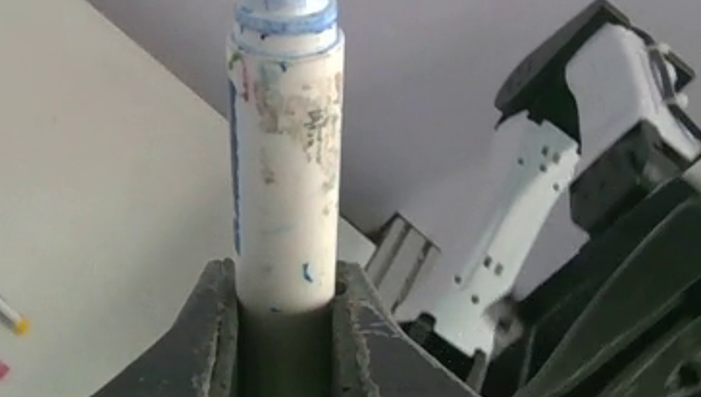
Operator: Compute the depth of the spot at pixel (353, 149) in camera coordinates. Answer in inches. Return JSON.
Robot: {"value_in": 35}
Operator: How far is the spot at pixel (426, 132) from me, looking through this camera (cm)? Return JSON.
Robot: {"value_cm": 86}
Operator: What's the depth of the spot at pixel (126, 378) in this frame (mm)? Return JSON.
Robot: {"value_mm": 90}
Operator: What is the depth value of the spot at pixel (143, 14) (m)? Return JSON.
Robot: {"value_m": 0.90}
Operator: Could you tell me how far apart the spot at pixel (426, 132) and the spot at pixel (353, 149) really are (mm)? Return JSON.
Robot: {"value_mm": 85}
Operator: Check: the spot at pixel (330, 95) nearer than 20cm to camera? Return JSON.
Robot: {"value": true}
